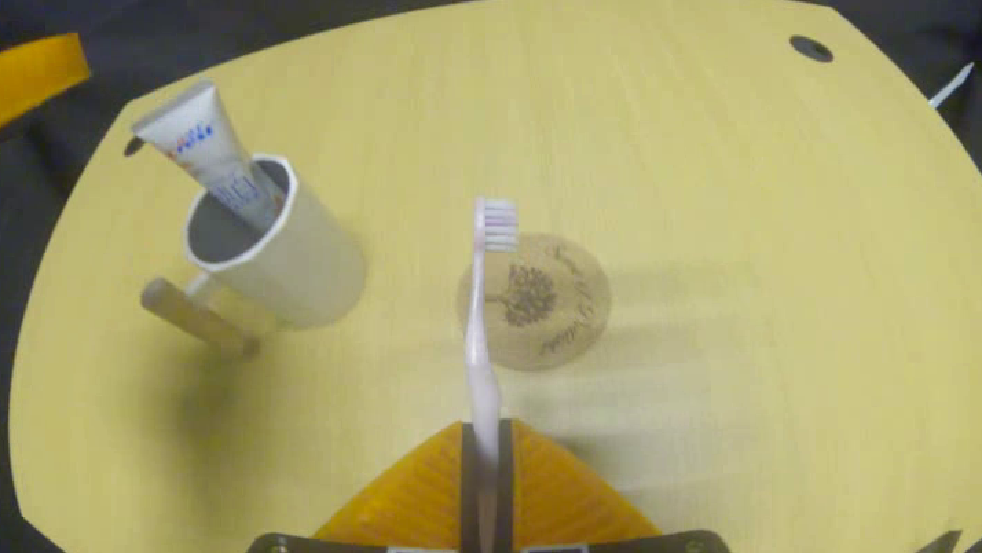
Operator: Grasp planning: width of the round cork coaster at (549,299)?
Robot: Looks like 8 centimetres.
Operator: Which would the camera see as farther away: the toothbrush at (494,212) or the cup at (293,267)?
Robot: The farther one is the cup.
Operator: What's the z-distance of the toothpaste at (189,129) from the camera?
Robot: It's about 16 centimetres away.
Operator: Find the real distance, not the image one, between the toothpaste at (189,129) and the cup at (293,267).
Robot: That's roughly 10 centimetres.
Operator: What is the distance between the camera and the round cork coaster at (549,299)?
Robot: It's roughly 26 centimetres from the lens.
